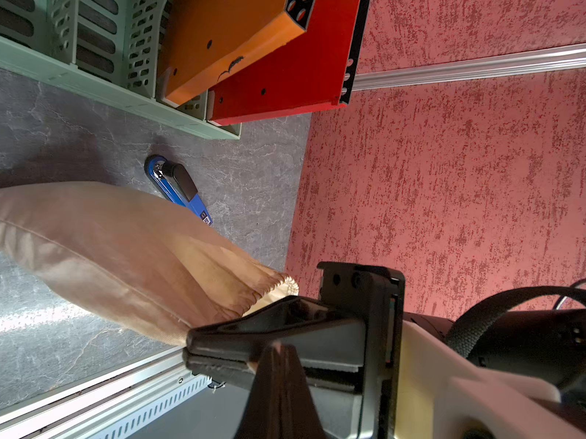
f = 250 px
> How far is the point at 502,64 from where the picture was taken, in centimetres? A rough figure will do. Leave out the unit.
64
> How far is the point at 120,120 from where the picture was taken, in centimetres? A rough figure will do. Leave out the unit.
34
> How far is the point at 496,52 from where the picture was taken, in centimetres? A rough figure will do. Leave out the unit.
63
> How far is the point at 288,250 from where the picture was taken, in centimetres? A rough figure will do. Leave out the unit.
84
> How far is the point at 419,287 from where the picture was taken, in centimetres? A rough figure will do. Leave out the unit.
71
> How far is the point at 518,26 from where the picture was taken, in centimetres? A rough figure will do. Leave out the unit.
55
